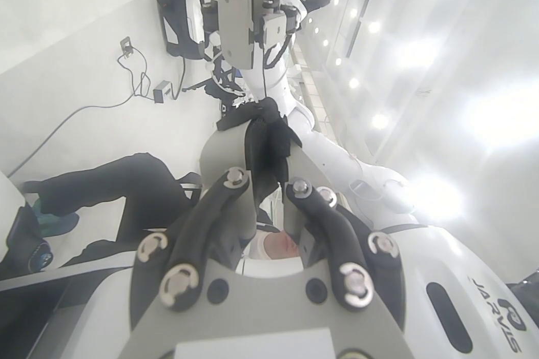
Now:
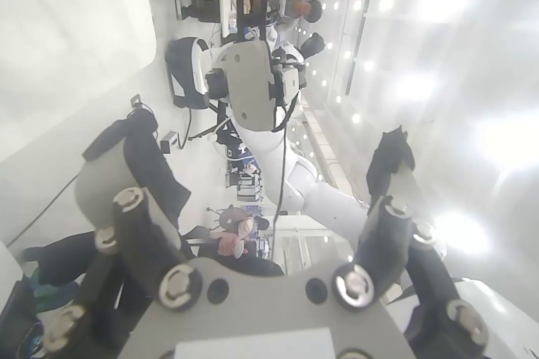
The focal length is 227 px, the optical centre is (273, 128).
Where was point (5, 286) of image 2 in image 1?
[9, 211]
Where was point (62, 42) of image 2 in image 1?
out of view
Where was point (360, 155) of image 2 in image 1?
[353, 120]
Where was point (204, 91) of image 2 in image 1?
[199, 40]
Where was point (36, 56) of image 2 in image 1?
out of view
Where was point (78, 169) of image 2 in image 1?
[71, 109]
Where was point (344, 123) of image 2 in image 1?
[341, 87]
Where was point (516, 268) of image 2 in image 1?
[476, 228]
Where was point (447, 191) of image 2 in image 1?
[428, 159]
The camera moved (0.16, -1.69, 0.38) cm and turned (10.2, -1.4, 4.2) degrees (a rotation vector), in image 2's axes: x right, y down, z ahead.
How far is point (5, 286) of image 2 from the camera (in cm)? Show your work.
Same point in image 1: (9, 211)
Lens distortion: small
With the camera's turn undone = (9, 211) rotated by (-10.2, 1.4, -4.2) degrees = (7, 278)
Shift in y = 278 − 286 = -8 px, too small to triangulate
Depth ≈ 48.0 cm
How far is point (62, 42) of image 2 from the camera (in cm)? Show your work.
Same point in image 1: out of view, so can't triangulate
Depth ≈ 25.0 cm
